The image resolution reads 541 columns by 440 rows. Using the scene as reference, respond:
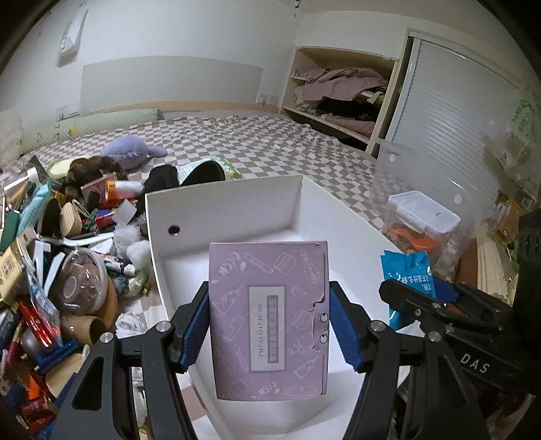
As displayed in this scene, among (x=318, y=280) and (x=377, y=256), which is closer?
(x=318, y=280)

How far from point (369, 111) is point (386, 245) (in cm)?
120.3

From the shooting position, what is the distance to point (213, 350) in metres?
0.10

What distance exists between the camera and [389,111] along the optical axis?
0.79 meters

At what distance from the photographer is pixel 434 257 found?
0.32 metres

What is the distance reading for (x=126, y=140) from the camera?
437 mm

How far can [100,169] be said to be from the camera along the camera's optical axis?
32.7 centimetres

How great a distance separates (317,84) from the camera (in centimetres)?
105.5

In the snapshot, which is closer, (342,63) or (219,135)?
(219,135)

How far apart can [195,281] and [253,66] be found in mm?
1412

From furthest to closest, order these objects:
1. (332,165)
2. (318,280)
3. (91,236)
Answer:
(332,165), (91,236), (318,280)

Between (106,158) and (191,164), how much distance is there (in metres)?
0.21

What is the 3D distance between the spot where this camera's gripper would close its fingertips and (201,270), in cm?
19.5

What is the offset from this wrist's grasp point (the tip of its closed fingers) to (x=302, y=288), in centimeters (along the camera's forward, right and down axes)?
(-2.6, 1.8, -0.6)

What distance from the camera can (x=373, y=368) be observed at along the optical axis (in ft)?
0.17

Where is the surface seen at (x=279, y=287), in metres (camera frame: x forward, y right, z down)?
(0.103, 0.006, 0.028)

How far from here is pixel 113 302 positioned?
0.19 metres

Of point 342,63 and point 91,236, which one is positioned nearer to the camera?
point 91,236

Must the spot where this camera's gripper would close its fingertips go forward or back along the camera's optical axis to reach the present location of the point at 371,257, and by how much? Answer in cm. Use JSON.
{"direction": "forward", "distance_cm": 13.5}

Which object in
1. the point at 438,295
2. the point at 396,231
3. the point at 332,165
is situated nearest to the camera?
the point at 438,295

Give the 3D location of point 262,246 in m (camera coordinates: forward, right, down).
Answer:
(0.106, -0.003, 0.007)

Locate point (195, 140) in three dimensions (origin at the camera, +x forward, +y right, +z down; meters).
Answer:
(0.724, -0.285, -0.356)

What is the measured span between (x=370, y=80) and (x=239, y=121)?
80.0cm

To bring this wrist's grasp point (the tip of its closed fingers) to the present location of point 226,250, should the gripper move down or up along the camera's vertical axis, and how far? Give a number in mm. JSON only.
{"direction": "up", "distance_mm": 25}

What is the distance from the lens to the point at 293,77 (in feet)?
3.96

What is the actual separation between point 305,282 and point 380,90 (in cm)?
121.2

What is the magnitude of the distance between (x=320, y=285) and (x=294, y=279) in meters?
0.01
